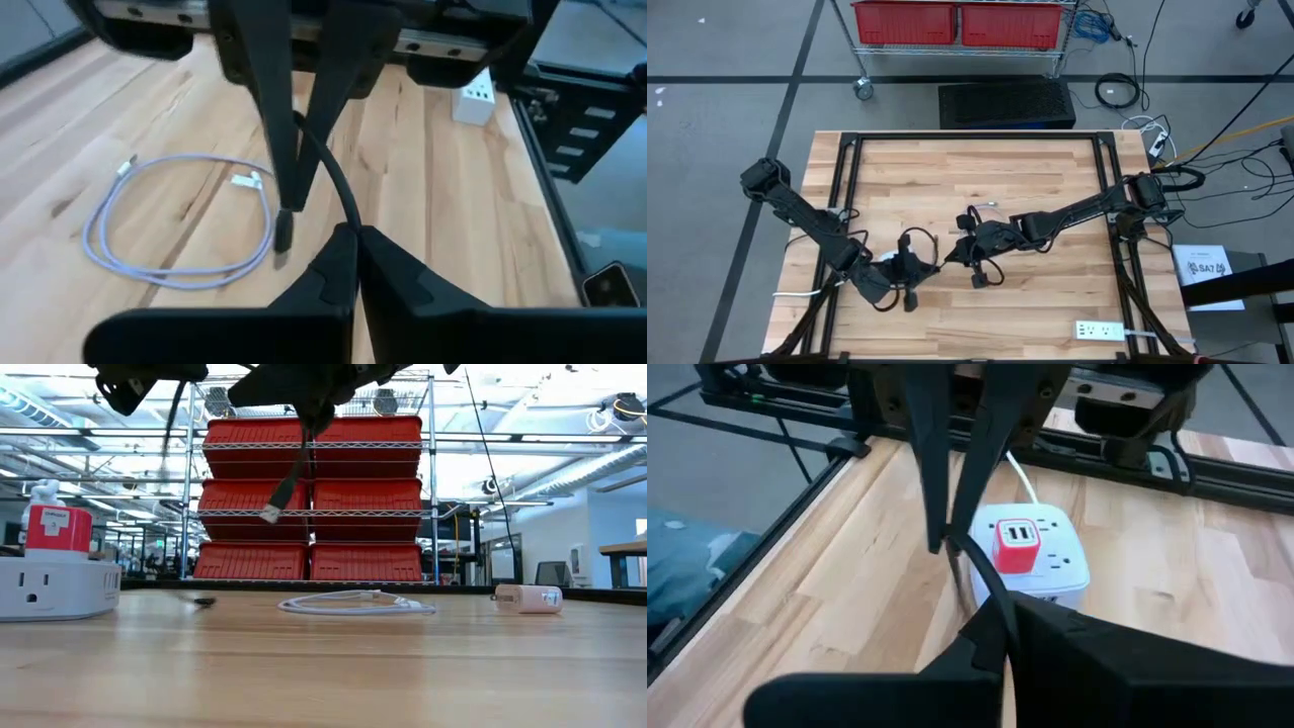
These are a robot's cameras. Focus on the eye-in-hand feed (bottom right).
Judging by eye, point 908,398 is twelve centimetres from the camera.
The Euclidean distance from the red adapter at 1016,546 to point 908,398 measures fifteen centimetres.
The camera is separated from the red adapter at 1016,546 by twenty-five centimetres.
Between point 939,406 and the white socket hub at 1057,570, the one more in the foreground is point 939,406.
Along the camera's viewing axis, point 865,588 is thirty-one centimetres out.
Point 779,396 appears at a camera distance of fifty-one centimetres.
Measured in 3D, the distance from point 779,396 to the white socket hub at 1057,570 is fifty-one centimetres.
